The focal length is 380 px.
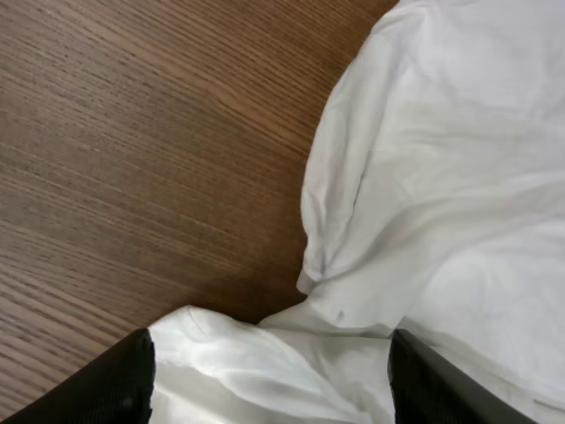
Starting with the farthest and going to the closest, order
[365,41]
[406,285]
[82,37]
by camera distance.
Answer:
[406,285] > [365,41] > [82,37]

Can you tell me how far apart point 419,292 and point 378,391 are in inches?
2.46

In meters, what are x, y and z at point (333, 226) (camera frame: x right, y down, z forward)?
(0.029, 0.008, 0.217)

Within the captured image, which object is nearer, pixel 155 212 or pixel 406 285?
pixel 155 212

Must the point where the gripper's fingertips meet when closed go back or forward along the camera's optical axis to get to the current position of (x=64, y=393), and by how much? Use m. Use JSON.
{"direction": "back", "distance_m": 0.033}

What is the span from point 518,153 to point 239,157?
0.166 meters

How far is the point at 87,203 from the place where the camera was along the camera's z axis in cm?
19.4

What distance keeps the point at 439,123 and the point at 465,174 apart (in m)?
0.035

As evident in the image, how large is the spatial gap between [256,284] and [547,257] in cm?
18.5

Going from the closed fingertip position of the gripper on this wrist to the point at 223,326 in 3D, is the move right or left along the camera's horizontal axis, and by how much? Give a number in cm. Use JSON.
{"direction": "left", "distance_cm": 2.8}

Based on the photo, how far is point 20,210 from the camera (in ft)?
0.619

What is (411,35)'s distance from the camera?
209mm

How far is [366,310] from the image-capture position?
0.718 ft

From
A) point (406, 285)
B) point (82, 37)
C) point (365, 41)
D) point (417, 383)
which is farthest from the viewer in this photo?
point (406, 285)

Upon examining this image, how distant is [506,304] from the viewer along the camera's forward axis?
24.3 centimetres

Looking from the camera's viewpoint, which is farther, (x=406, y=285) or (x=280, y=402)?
(x=406, y=285)

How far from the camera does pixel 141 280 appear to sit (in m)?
0.204

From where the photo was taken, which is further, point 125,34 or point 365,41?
point 365,41

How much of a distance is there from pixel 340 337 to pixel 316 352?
0.020m

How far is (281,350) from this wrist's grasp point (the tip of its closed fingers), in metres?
0.106

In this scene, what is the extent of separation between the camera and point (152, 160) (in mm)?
196

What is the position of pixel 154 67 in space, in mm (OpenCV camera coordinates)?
(-64, -73, 190)

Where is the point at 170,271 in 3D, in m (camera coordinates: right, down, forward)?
(-0.061, 0.032, 0.205)

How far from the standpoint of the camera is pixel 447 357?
0.790 feet

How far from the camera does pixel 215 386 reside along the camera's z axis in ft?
0.663

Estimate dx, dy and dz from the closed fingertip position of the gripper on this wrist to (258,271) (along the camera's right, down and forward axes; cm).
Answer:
(-1.1, -0.1, 11.8)

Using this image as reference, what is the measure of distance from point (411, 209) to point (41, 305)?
20.9 cm
